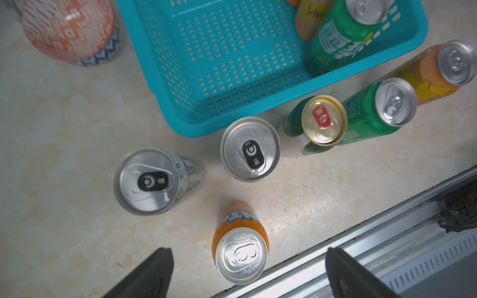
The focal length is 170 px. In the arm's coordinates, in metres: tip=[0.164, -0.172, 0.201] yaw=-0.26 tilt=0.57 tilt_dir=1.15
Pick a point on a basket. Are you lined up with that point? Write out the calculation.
Basket: pixel (219, 52)
Where the gripper would land: (235, 212)
Error right in the picture ≈ -0.025 m
Error up in the picture ≈ 0.241 m
Picture right, in the arm's axes = (cos(yaw), sin(yaw)) = (cos(-0.26), sin(-0.26)) = (0.966, -0.257)
Picture up, in the arm's axes = (-sin(yaw), cos(yaw)) = (0.257, 0.966)
Move = error right × picture right + error up × picture up = -0.025 × (0.966, -0.257) + 0.241 × (0.257, 0.966) = (0.038, 0.239) m
New position = tip + move = (0.164, -0.172) + (0.038, 0.239) = (0.202, 0.067) m
Distance to move = √(0.038² + 0.239²) = 0.242 m
Lined up (within 0.02 m)? 0.242 ≥ 0.02, so no
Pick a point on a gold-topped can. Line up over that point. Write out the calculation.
Gold-topped can: pixel (312, 128)
Where the gripper would land: (235, 212)
Error right in the picture ≈ 0.084 m
Error up in the picture ≈ 0.089 m
Picture right, in the arm's axes = (cos(yaw), sin(yaw)) = (cos(-0.26), sin(-0.26)) = (0.966, -0.257)
Picture up, in the arm's axes = (-sin(yaw), cos(yaw)) = (0.257, 0.966)
Move = error right × picture right + error up × picture up = 0.084 × (0.966, -0.257) + 0.089 × (0.257, 0.966) = (0.104, 0.064) m
New position = tip + move = (0.164, -0.172) + (0.104, 0.064) = (0.268, -0.108) m
Distance to move = √(0.104² + 0.064²) = 0.122 m
Lined up already (within 0.02 m)? 0.122 ≥ 0.02, so no
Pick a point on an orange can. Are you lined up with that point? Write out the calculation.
Orange can: pixel (241, 246)
Where the gripper would land: (235, 212)
Error right in the picture ≈ 0.005 m
Error up in the picture ≈ -0.028 m
Picture right, in the arm's axes = (cos(yaw), sin(yaw)) = (cos(-0.26), sin(-0.26)) = (0.966, -0.257)
Picture up, in the arm's axes = (-sin(yaw), cos(yaw)) = (0.257, 0.966)
Move = error right × picture right + error up × picture up = 0.005 × (0.966, -0.257) + (-0.028) × (0.257, 0.966) = (-0.002, -0.028) m
New position = tip + move = (0.164, -0.172) + (-0.002, -0.028) = (0.162, -0.200) m
Distance to move = √((-0.002)² + (-0.028)²) = 0.028 m
Lined up (within 0.02 m)? 0.028 ≥ 0.02, so no
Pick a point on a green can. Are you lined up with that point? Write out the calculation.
Green can: pixel (351, 22)
Where the gripper would land: (235, 212)
Error right in the picture ≈ 0.134 m
Error up in the picture ≈ 0.207 m
Picture right, in the arm's axes = (cos(yaw), sin(yaw)) = (cos(-0.26), sin(-0.26)) = (0.966, -0.257)
Picture up, in the arm's axes = (-sin(yaw), cos(yaw)) = (0.257, 0.966)
Move = error right × picture right + error up × picture up = 0.134 × (0.966, -0.257) + 0.207 × (0.257, 0.966) = (0.183, 0.166) m
New position = tip + move = (0.164, -0.172) + (0.183, 0.166) = (0.347, -0.006) m
Distance to move = √(0.183² + 0.166²) = 0.247 m
Lined up (within 0.02 m)? 0.247 ≥ 0.02, so no
